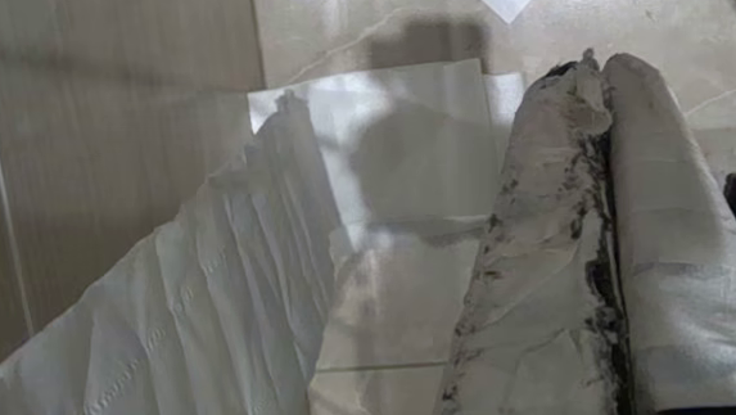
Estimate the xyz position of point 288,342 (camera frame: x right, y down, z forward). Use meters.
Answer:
(-0.029, 0.052, 0.341)

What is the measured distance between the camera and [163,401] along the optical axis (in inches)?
8.92

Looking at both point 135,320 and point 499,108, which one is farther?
point 499,108

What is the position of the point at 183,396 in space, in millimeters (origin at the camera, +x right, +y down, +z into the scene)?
(-47, 49, 237)

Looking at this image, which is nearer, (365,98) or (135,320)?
(135,320)

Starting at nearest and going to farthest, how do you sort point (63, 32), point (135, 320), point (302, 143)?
point (135, 320)
point (63, 32)
point (302, 143)

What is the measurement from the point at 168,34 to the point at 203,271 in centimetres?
22.4

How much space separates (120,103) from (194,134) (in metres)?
0.074

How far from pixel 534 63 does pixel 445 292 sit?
0.570 feet

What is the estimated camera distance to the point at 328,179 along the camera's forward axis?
0.554m

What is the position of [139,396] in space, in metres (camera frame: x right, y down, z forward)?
(-0.052, 0.044, 0.214)

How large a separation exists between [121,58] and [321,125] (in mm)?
181

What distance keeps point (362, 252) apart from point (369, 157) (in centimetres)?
7.0

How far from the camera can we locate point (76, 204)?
37.3 cm

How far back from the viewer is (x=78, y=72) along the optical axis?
0.378 meters

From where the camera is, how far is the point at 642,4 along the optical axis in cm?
50.8

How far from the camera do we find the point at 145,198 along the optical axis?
1.398 feet

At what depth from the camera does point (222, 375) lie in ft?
0.875

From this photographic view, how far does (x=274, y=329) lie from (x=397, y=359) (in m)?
0.314

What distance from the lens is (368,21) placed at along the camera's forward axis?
0.555 m

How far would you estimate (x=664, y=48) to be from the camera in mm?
505

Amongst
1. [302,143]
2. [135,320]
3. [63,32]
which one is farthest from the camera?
[302,143]
